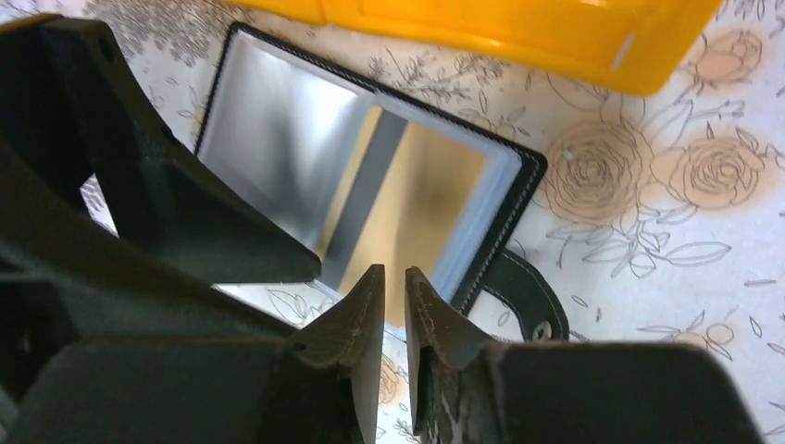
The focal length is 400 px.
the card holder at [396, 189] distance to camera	17.4 centimetres
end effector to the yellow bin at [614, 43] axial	3.6 centimetres
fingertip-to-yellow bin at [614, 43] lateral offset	6.6 centimetres to the right
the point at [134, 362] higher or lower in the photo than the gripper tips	lower
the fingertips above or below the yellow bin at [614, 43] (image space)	below
